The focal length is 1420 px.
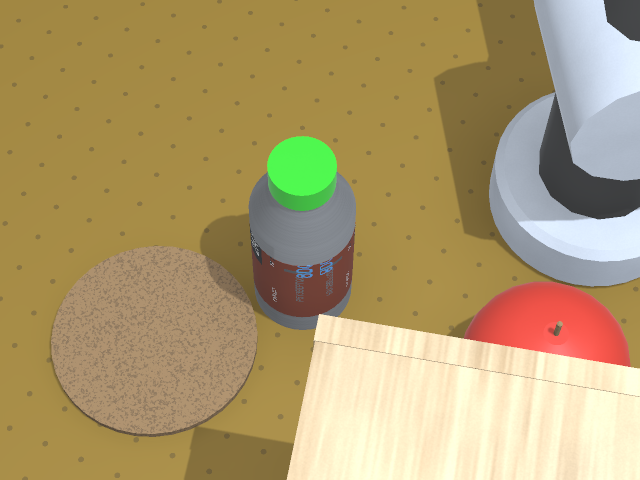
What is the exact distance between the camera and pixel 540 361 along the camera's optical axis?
0.498 metres

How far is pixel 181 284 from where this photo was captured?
0.707 metres

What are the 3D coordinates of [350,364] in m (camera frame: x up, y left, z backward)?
(-0.044, -0.011, -0.498)

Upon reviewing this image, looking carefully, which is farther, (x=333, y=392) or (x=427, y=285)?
(x=427, y=285)

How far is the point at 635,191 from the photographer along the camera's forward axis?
2.200 feet

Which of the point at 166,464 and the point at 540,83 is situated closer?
the point at 166,464

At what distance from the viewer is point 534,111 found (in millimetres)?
720

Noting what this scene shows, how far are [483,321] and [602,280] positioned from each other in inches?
3.69

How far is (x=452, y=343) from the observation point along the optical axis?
50.1 cm

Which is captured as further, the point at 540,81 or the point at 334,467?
the point at 540,81

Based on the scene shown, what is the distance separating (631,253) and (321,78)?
197 millimetres

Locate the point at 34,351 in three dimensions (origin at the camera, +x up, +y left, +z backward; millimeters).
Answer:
(-55, 140, -693)

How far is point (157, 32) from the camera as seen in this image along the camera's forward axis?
0.785 metres

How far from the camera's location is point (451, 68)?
77.5cm

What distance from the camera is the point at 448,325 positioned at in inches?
27.62

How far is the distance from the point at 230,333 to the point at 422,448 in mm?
227

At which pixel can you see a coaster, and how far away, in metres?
[154, 341], 0.692 metres

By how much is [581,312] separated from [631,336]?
0.268 feet
